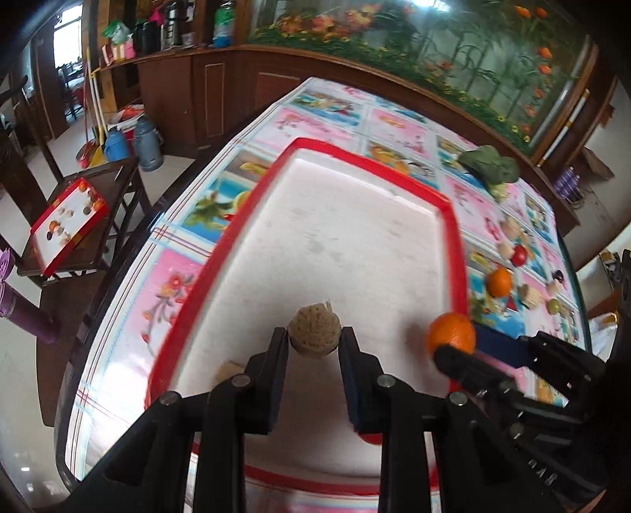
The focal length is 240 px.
1. How far off is the red fruit @ <519, 255> from whoever took this picture in millimetres? Number only.
256
2. How far off is the leafy green vegetable @ <491, 164> from whoever took this picture in millimetres? Number only.
335
3. I want to know how far the red-rimmed white tray @ <445, 205> is from the camera. I need it in millimetres. Number only.
248
4. The leafy green vegetable @ <491, 164> is how far from the red fruit @ <519, 255> in millimetres? Number only.
203
5. Is it the point at <414, 124> or the point at <184, 330> that's closer to the camera?
point at <184, 330>
